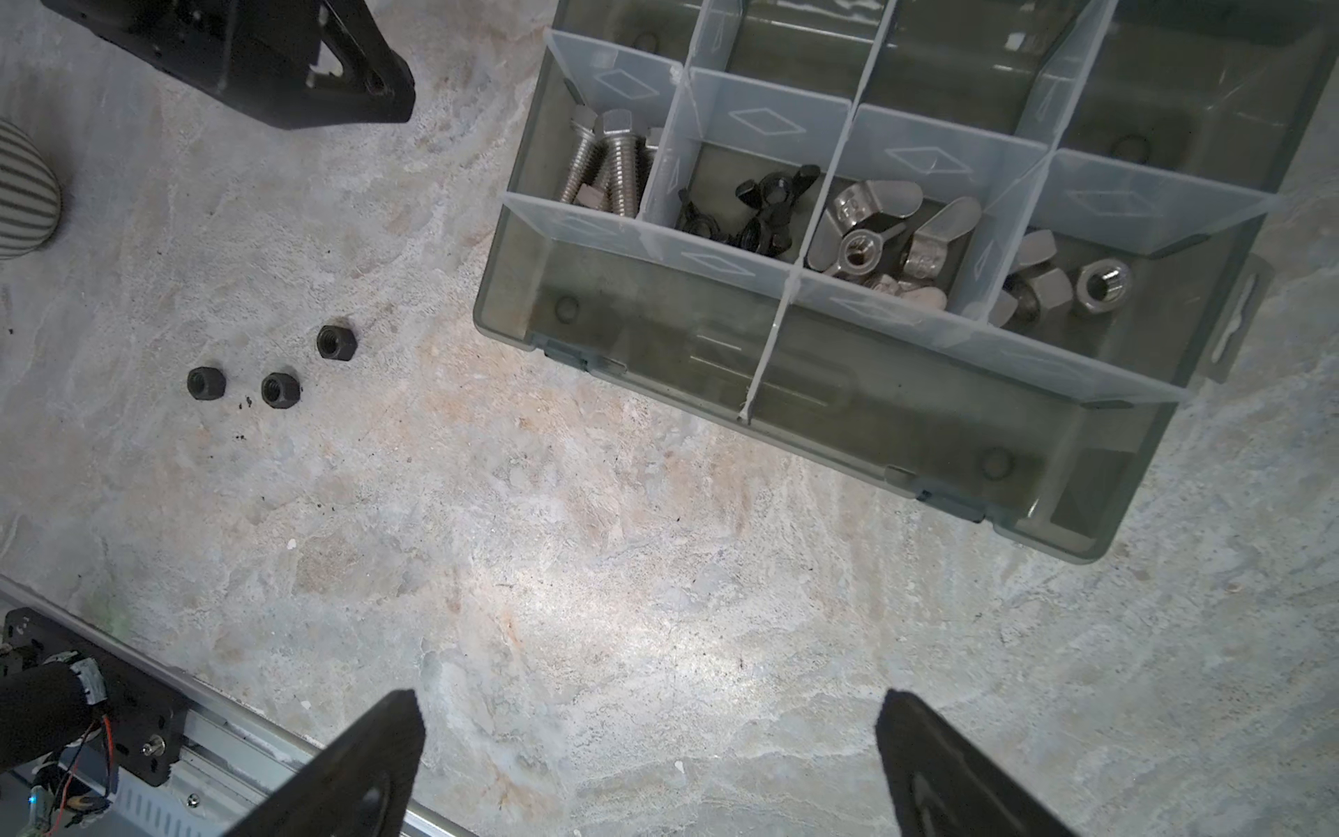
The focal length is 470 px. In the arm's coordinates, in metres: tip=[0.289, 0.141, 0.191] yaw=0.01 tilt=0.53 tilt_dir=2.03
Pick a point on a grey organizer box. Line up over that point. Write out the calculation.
Grey organizer box: pixel (983, 420)
Spot straight below the gripper: (719, 545)
Error right in the image ~ 0.131 m
Error up in the image ~ 0.064 m
Image right, in the arm's axes = (cos(yaw), sin(yaw)) = (cos(0.01), sin(0.01)) = (1.000, 0.010)
Image up, in the arm's axes = (-sin(yaw), cos(yaw)) = (-0.010, 1.000)
Move = error right * image right + error up * image up = 0.131 * (1.000, 0.010) + 0.064 * (-0.010, 1.000) = (0.130, 0.065) m
Goal = tip + move = (0.289, 0.141) + (0.130, 0.065) = (0.419, 0.206) m
Length of the move = sqrt(0.130**2 + 0.065**2) = 0.145 m
Lined up before the move (within 0.02 m)? 0.145 >= 0.02, so no
